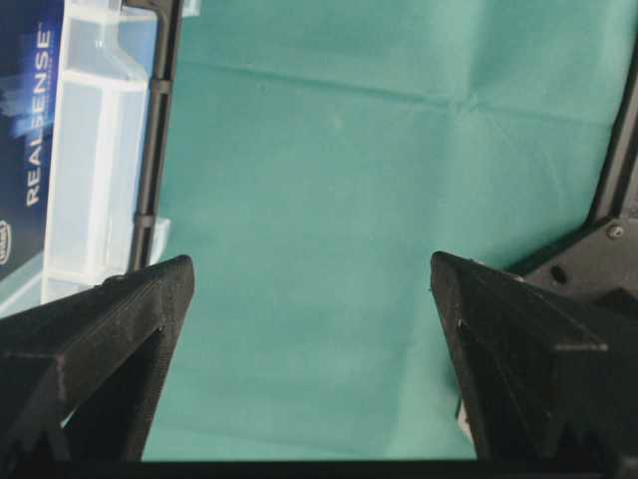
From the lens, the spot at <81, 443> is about 4.6 in away.
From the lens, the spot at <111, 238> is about 9.1 in away.
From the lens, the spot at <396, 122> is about 14.8 in away.
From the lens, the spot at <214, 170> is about 15.2 in away.
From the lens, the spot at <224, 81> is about 14.6 in away.
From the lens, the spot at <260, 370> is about 16.8 in away.
